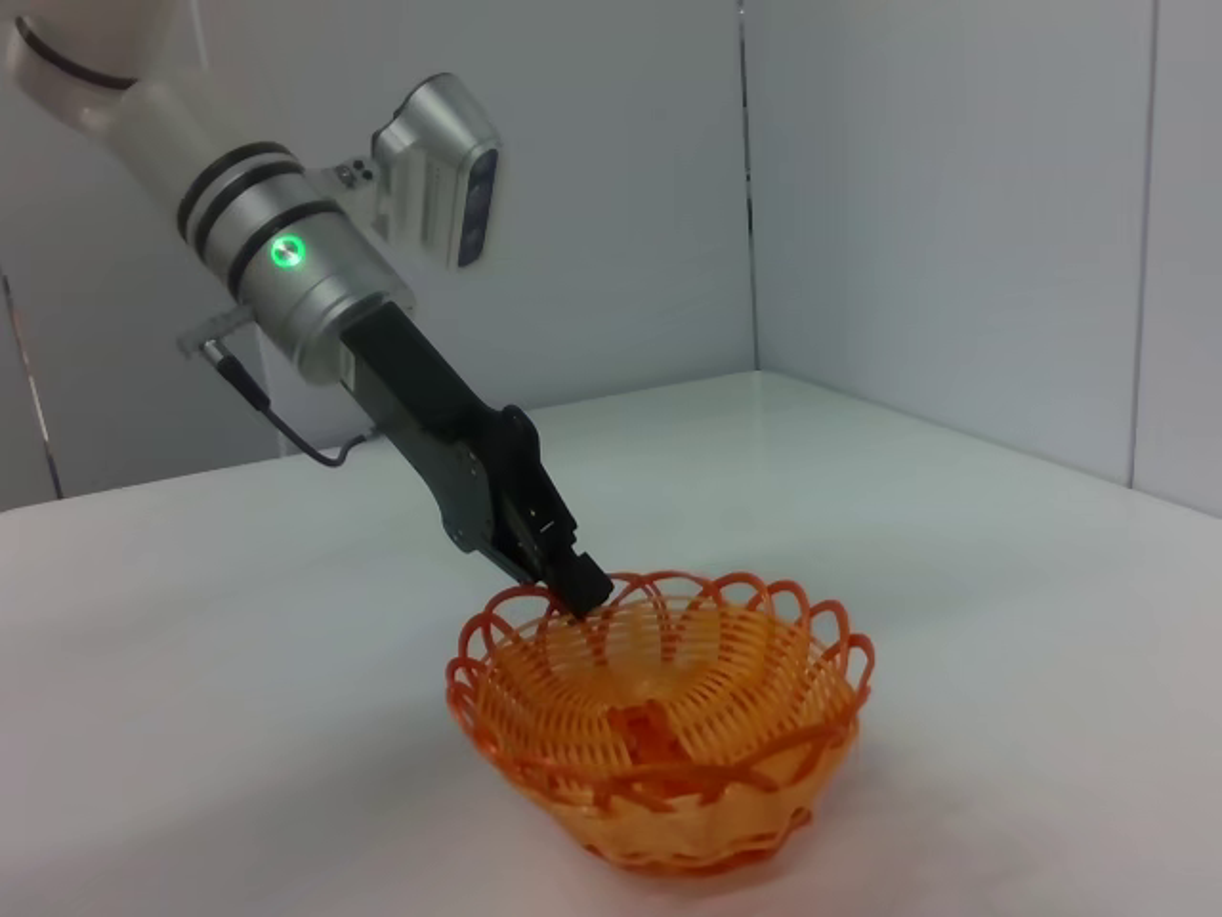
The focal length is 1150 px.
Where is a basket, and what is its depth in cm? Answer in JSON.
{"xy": [680, 725], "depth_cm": 40.1}
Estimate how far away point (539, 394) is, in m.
0.90
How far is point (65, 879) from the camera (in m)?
0.37
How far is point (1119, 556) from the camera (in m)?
0.54
